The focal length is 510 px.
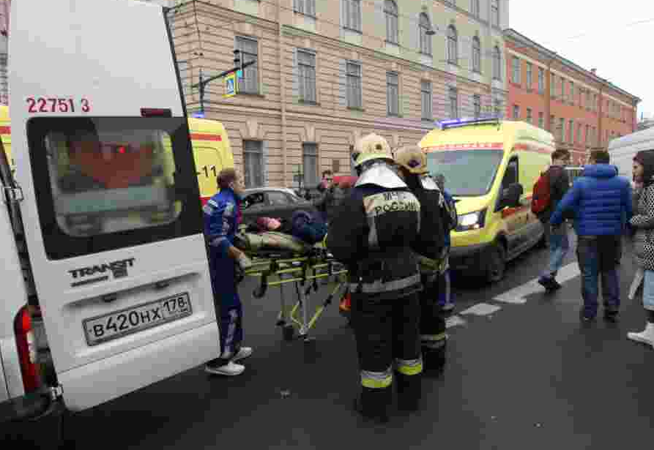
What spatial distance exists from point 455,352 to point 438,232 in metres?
1.48

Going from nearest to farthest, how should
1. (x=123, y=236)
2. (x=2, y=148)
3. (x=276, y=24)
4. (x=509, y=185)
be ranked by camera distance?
1. (x=2, y=148)
2. (x=123, y=236)
3. (x=509, y=185)
4. (x=276, y=24)

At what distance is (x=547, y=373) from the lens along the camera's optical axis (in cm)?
417

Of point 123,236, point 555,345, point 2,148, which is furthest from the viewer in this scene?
point 555,345

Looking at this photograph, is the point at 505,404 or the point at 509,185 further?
the point at 509,185

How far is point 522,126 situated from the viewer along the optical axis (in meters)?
8.69

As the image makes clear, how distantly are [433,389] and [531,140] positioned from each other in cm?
638

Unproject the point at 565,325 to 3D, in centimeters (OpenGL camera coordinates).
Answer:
(254, -107, -542)

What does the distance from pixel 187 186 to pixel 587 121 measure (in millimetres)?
59623

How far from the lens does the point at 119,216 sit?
2.88m

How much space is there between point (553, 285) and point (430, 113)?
2484cm

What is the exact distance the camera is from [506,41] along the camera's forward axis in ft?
124

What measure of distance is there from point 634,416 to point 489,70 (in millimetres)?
35736

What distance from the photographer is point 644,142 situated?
36.2 feet

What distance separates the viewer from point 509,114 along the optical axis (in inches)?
1521

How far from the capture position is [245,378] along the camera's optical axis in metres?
4.28

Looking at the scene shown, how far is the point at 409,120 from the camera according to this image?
93.4ft

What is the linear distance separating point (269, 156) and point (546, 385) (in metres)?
18.1

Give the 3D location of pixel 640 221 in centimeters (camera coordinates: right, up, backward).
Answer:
(273, 3, -448)

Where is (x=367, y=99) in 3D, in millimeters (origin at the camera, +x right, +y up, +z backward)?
(2014, 6325, -25625)

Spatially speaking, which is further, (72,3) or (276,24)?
(276,24)

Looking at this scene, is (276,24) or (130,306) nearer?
(130,306)

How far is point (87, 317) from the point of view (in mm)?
2723
